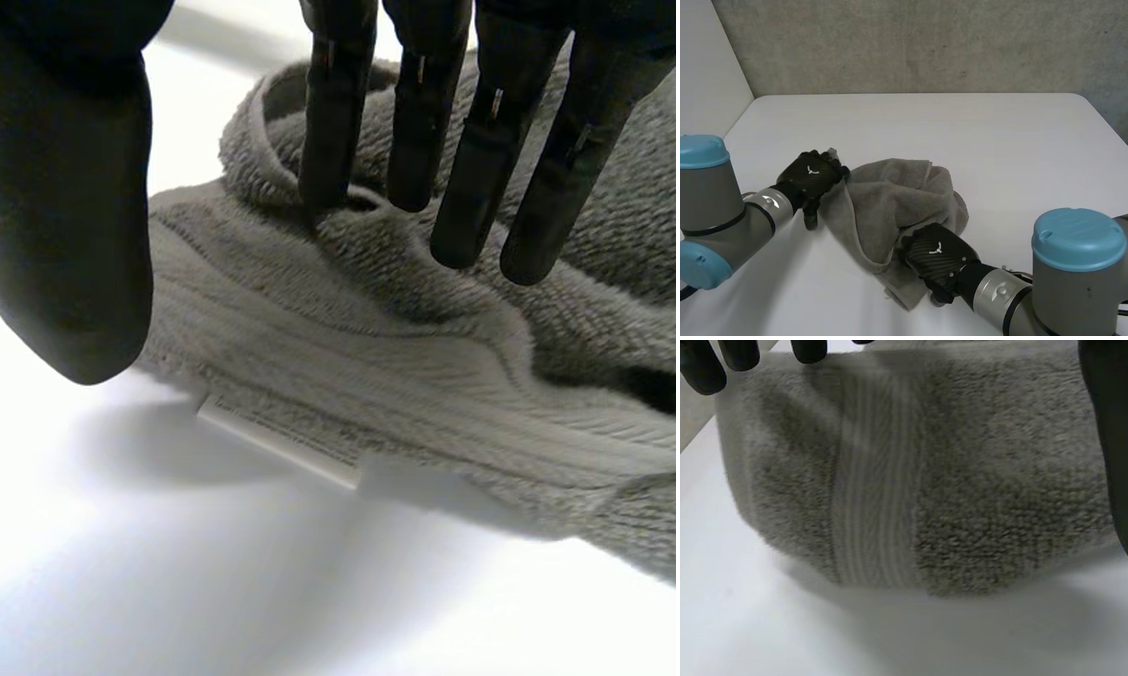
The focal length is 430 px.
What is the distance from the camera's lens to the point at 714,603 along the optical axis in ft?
1.132

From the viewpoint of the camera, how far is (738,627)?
12.34 inches

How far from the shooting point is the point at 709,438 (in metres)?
0.561

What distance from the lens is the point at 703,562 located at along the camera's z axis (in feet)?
1.277

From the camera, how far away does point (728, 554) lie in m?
0.375

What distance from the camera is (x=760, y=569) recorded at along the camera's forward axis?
339 millimetres

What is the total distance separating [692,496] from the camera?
1.590 feet

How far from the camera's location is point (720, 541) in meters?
0.393

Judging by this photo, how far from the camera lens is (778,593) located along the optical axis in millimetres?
312
